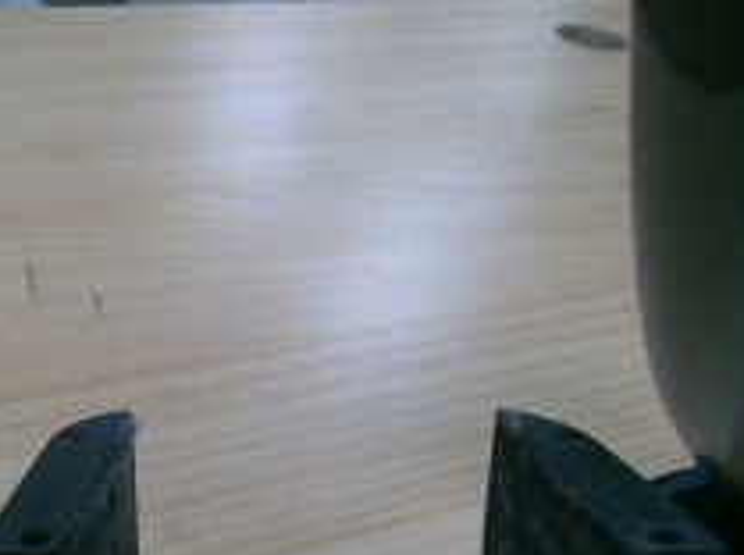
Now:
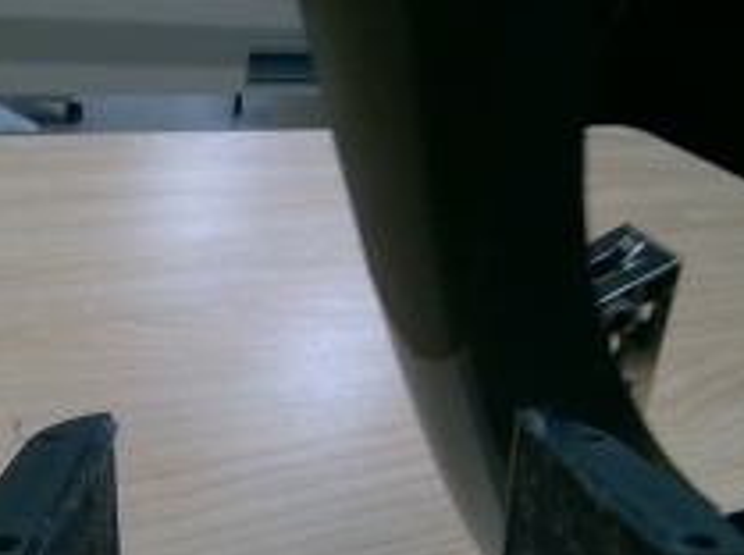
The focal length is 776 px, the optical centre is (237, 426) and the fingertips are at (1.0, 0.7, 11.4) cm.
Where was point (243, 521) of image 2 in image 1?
[355, 403]
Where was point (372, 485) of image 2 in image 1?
[498, 368]
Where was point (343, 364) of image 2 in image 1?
[455, 240]
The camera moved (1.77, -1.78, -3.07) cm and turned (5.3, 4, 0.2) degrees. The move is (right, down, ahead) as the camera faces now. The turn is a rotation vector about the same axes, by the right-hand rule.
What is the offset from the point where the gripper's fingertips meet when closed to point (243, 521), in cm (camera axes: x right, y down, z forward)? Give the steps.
In image 1: (355, 403)
Lens distortion: small
With the camera's turn undone = (355, 403) rotated by (-5.3, -4, -0.2) degrees = (300, 474)
Disparity in x = 300 - 243 = 57 px
Pixels from centre = 300 - 237 = 63 px
Depth = (focal length * move right - pixels from centre * move ahead) / disparity = (776 * 1.77 - 63 * (-3.07)) / 57 = (1373.52 - (-193.41)) / 57 = 1566.93 / 57 = 27.5 cm
Right of the camera = (x - centre x) * depth / focal length = (243 - 237) * 27.5 / 776 = 0.2 cm
Down from the camera = (y - centre y) * depth / focal length = (521 - 426) * 27.5 / 776 = 3.4 cm
Offset = (right, down, depth) - fingertips = (0.2, 3.4, 27.5) - (1.0, 0.7, 11.4) = (-0.8, 2.7, 16.1) cm
Would the fingertips close on that exact spot? no
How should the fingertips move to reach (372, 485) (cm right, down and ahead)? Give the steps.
In image 1: (498, 368)
Lens distortion: small
With the camera's turn undone = (498, 368) rotated by (-5.3, -4, -0.2) degrees = (438, 440)
Disparity in x = 438 - 372 = 66 px
Pixels from centre = 438 - 237 = 201 px
Depth = (focal length * move right - pixels from centre * move ahead) / disparity = (776 * 1.77 - 201 * (-3.07)) / 66 = (1373.52 - (-617.07)) / 66 = 1990.59 / 66 = 30.2 cm
Right of the camera = (x - centre x) * depth / focal length = (372 - 237) * 30.2 / 776 = 5.3 cm
Down from the camera = (y - centre y) * depth / focal length = (485 - 426) * 30.2 / 776 = 2.3 cm
Offset = (right, down, depth) - fingertips = (5.3, 2.3, 30.2) - (1.0, 0.7, 11.4) = (4.3, 1.6, 18.8) cm
Would the fingertips close on that exact spot? no
